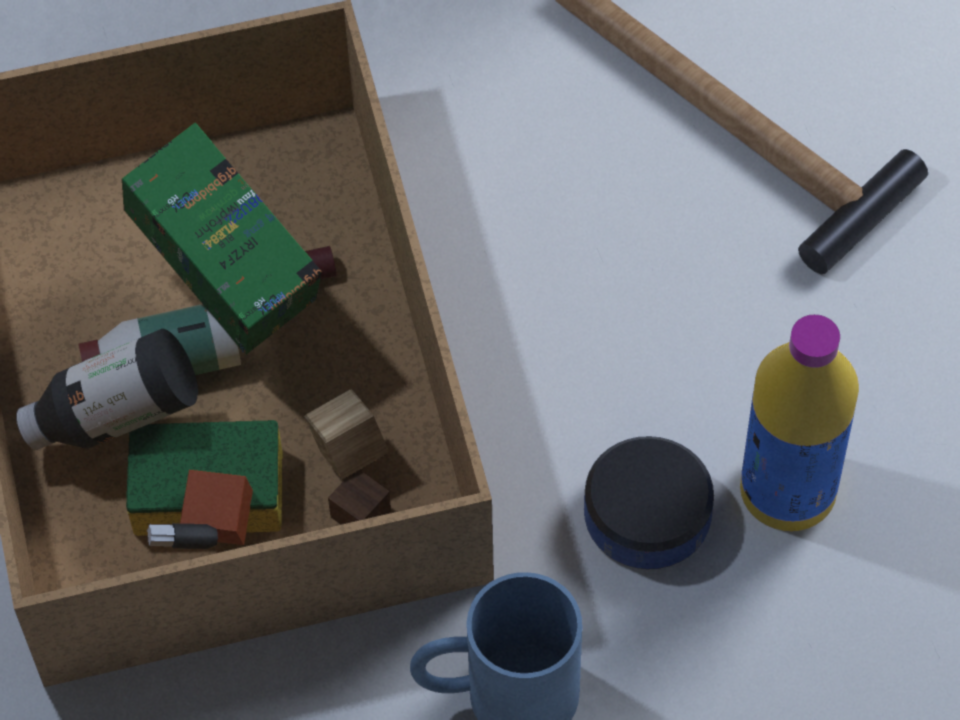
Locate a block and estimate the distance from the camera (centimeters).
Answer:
(218, 504), 176.6 centimeters

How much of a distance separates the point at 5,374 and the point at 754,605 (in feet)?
1.76

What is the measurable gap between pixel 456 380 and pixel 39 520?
306 mm

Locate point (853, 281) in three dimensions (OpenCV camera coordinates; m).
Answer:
(0.261, -0.055, 1.929)

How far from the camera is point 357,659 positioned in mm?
1792

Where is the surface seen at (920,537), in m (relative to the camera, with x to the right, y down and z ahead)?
(0.292, 0.117, 1.829)

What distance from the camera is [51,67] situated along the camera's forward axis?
1.88 metres

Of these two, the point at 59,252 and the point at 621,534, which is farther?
the point at 59,252

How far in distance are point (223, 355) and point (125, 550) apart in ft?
0.48

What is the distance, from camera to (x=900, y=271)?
1.93m

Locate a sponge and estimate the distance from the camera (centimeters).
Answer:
(204,451), 182.1 centimeters

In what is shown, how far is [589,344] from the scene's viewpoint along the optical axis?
6.257ft

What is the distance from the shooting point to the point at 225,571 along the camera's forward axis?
5.604 feet

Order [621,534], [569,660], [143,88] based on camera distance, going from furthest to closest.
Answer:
[143,88], [621,534], [569,660]

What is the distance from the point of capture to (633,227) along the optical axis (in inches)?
76.95

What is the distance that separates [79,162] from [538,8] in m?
0.36

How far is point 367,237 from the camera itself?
76.77 inches

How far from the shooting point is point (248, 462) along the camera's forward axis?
1.82m

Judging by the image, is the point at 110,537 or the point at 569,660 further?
the point at 110,537
